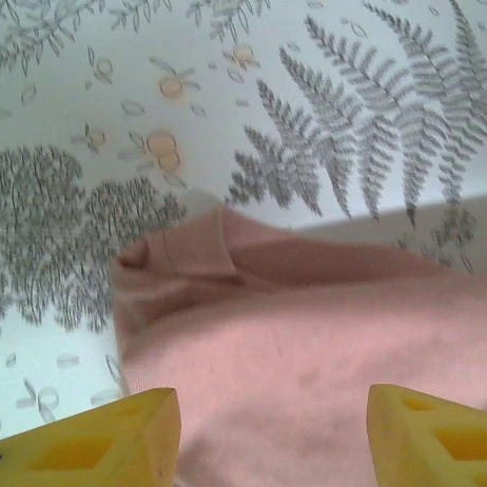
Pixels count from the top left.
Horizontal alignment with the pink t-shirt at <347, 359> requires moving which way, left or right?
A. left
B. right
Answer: B
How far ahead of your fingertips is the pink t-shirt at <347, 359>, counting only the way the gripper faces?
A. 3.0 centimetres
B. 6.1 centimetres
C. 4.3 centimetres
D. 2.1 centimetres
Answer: C
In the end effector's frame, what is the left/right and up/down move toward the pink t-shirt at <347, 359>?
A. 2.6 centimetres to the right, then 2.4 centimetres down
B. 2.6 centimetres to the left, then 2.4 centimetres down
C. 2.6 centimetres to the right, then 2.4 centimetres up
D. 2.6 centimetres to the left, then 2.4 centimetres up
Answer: A
